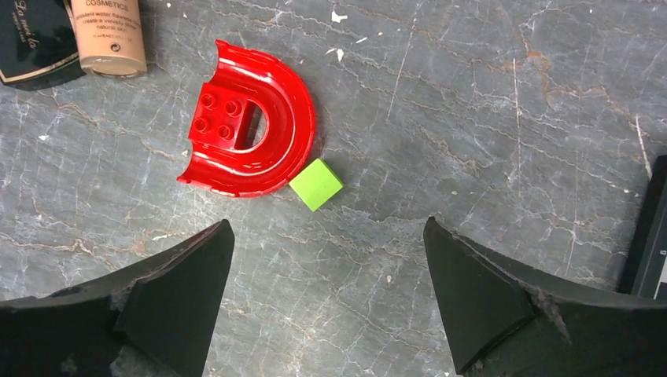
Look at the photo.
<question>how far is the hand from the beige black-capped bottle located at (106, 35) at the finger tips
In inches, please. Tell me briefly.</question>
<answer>approx 7.2 inches</answer>
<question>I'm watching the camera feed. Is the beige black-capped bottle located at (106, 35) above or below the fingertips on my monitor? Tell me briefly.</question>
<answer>The beige black-capped bottle located at (106, 35) appears above the fingertips in the picture.</answer>
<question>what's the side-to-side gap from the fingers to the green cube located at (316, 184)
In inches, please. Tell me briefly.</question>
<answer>Around 0.3 inches left.</answer>
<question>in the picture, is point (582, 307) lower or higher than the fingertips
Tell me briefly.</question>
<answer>In the picture, point (582, 307) appears lower than the fingertips.</answer>
